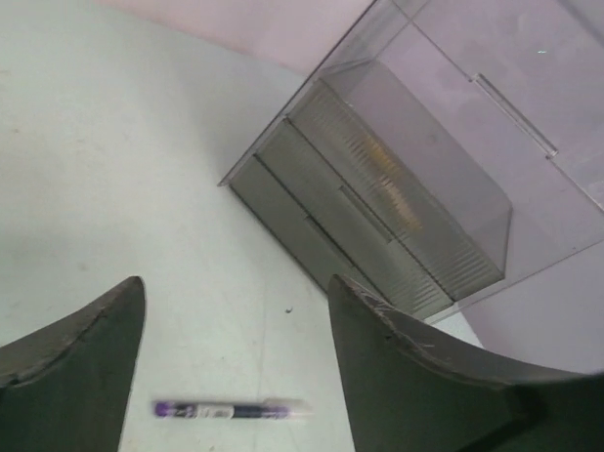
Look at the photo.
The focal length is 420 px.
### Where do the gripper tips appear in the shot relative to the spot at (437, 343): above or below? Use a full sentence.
The gripper tips appear above the spot at (437, 343) in the shot.

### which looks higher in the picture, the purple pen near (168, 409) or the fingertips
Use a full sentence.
In the picture, the fingertips appear higher than the purple pen near (168, 409).

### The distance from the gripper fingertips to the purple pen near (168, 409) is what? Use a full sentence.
The distance separating the purple pen from the fingertips is 0.177 m.

